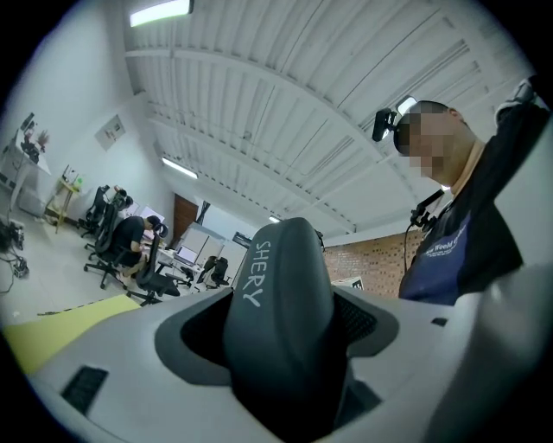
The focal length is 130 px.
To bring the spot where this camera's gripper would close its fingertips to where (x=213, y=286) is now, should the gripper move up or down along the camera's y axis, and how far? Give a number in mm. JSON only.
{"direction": "down", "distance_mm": 2095}

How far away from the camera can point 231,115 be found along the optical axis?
1673 mm

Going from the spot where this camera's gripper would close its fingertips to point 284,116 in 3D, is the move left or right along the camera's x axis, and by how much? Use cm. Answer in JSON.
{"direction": "right", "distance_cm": 8.9}

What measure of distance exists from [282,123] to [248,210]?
9.661ft

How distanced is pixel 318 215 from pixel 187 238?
4.514m

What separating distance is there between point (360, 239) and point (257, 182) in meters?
2.718

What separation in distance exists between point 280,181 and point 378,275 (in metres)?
2.540

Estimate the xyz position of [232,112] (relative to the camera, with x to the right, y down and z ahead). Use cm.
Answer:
(-70.5, -170.4, 161.3)

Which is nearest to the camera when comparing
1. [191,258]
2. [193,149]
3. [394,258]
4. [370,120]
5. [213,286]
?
[370,120]

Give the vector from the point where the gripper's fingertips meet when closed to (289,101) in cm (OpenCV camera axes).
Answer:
(13.5, -155.9, 118.1)

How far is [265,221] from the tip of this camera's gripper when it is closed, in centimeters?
422.4

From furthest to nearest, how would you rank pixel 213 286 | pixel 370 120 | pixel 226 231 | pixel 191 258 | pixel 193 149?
pixel 226 231 > pixel 213 286 > pixel 193 149 > pixel 191 258 > pixel 370 120

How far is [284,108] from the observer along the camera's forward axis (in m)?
1.390

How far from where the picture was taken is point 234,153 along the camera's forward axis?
7.452 feet

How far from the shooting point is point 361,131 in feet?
3.976

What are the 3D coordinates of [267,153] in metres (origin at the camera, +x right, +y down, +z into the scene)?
(-0.181, -1.222, 2.174)

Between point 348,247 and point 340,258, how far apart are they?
34.7 centimetres

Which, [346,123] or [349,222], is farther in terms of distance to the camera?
[349,222]

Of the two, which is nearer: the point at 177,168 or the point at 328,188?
the point at 328,188

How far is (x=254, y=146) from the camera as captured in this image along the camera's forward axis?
2.119 metres

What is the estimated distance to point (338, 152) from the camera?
5.501 ft

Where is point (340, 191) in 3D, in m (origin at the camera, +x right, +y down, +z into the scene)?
(1.204, -0.576, 2.311)

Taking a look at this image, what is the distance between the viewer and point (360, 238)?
2.670m

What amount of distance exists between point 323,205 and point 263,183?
1.444 meters

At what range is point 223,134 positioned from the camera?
2.049m

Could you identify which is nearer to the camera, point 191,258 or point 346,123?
point 346,123

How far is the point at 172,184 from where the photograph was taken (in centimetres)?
401.7
